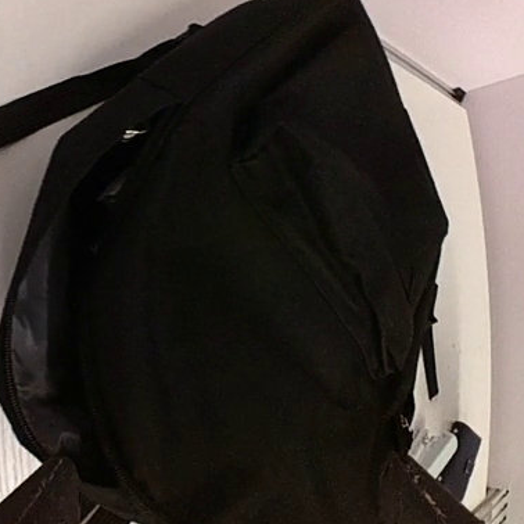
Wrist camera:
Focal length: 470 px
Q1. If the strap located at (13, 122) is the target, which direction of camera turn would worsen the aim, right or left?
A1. right

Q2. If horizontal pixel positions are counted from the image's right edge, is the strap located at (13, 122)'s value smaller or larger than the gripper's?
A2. larger

